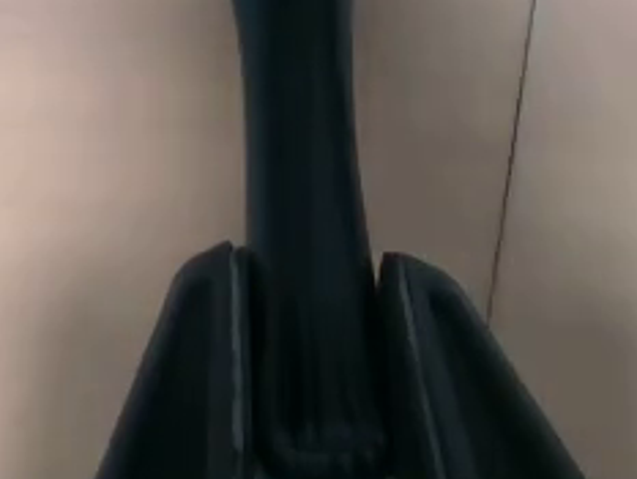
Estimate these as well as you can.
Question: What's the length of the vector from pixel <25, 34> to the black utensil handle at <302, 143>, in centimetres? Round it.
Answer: About 10 cm.

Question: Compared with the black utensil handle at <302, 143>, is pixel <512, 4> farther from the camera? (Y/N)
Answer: Y.

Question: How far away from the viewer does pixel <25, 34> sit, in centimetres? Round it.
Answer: About 20 cm.

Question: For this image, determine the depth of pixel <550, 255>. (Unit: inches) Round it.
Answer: About 7 in.

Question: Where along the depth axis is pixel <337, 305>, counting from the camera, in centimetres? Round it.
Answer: About 12 cm.

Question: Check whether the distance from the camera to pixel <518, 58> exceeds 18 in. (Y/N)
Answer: N.

